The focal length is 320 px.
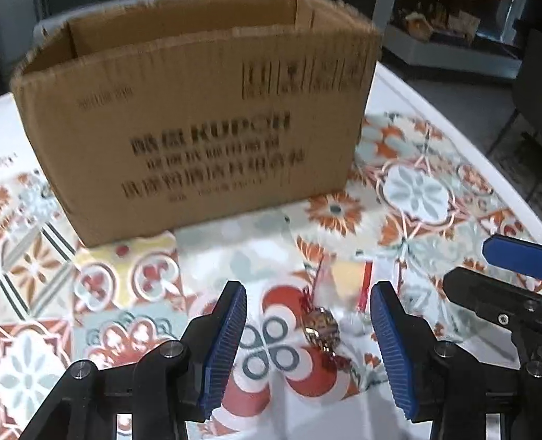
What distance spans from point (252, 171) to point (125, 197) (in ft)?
0.307

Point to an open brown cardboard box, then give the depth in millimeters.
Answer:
(203, 113), 180 millimeters

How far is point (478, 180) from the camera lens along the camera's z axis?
312mm

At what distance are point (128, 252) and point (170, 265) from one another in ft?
0.129

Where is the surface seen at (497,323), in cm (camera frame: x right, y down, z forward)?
(9.2, 4.5, 10.4)

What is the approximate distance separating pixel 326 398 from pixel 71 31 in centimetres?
35.5

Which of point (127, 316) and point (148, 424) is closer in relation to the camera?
point (148, 424)

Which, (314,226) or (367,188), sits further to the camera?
(367,188)

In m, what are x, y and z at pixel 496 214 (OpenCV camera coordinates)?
(0.236, -0.004, 0.278)

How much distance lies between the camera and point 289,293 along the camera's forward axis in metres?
0.223

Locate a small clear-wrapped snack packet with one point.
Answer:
[338,306]

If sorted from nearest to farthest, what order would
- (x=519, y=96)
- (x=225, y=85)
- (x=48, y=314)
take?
1. (x=225, y=85)
2. (x=48, y=314)
3. (x=519, y=96)

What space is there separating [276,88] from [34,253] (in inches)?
9.84

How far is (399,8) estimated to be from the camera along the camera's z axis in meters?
1.915

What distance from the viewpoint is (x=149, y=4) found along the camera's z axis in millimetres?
225

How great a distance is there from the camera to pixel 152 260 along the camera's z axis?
9.30 inches

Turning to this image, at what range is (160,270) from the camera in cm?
23.1

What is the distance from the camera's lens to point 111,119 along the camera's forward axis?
162 mm

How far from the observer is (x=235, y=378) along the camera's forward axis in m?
0.183
